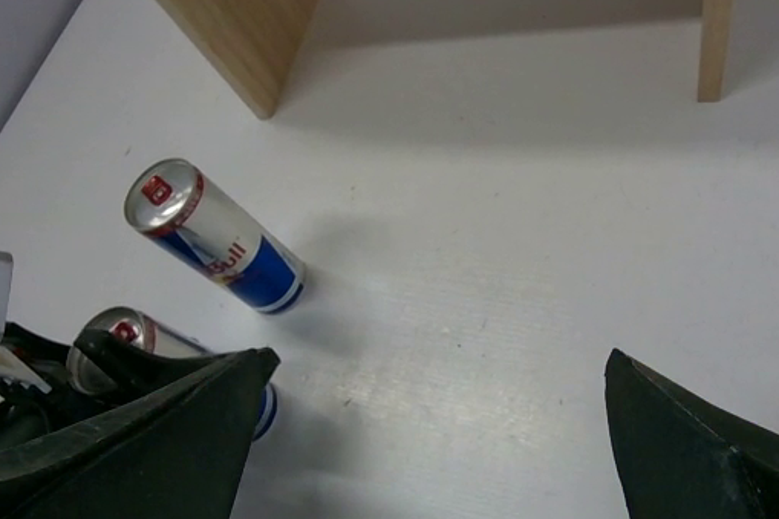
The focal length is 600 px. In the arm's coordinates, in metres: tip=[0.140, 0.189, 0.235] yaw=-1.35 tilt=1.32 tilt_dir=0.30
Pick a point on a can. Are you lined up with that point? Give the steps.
Can: at (175, 207)
Where the gripper would land if lowered vertically: (572, 487)
Gap right in the picture ≈ -0.200 m
Gap up in the picture ≈ 0.149 m
Picture right, in the arm's axes = (cos(yaw), sin(yaw)) = (cos(-1.35), sin(-1.35)) = (0.219, -0.976)
Picture up, in the arm's axes = (-sin(yaw), cos(yaw)) = (0.976, 0.219)
Move = gap right · picture right + gap up · picture up = -0.200 · (0.219, -0.976) + 0.149 · (0.976, 0.219) = (0.102, 0.228) m
Target = tip + move = (0.140, 0.189) + (0.102, 0.228) = (0.242, 0.417) m
Length of the move = √(0.102² + 0.228²) = 0.250 m
Lined up (within 0.02 m)? 0.250 ≥ 0.02, so no
